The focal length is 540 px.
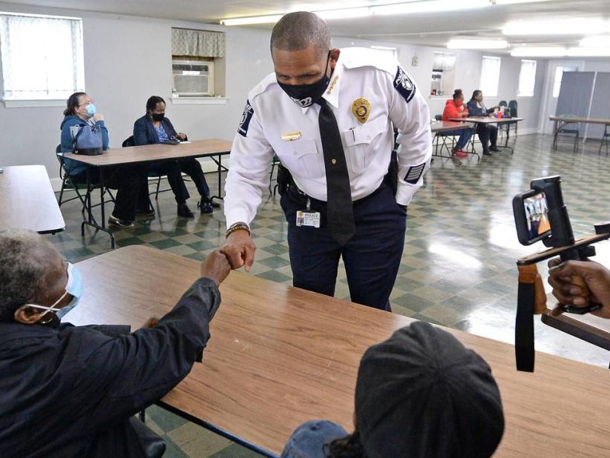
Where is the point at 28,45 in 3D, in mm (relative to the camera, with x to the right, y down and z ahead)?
(-3207, -2125, 6179)

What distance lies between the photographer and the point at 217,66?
8.27 metres

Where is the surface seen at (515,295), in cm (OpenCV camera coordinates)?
(149, 47, 383)

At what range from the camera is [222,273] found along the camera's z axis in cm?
141

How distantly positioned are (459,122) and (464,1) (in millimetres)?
5289

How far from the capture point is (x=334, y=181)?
5.80 ft

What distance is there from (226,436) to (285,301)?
0.59 metres

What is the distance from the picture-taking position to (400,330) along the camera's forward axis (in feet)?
2.42

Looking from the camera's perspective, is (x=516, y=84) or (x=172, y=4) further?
(x=516, y=84)

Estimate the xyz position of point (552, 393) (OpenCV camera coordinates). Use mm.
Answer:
(542, 359, 1183)

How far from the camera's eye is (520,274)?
1.00 metres

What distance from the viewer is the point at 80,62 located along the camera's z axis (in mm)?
6591

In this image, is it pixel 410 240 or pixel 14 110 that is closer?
pixel 410 240

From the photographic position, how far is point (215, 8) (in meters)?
6.12

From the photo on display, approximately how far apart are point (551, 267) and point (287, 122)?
38.4 inches

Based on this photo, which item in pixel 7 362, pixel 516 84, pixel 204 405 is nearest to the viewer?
pixel 7 362

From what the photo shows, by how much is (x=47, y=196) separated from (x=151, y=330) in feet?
7.49

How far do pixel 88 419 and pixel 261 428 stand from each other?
33 cm

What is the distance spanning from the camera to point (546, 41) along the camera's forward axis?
33.7 ft

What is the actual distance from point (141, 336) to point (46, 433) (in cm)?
24

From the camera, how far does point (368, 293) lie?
1.91 meters

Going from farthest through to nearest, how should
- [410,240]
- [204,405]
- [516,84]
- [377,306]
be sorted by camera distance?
[516,84] → [410,240] → [377,306] → [204,405]

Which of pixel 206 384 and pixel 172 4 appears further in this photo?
pixel 172 4
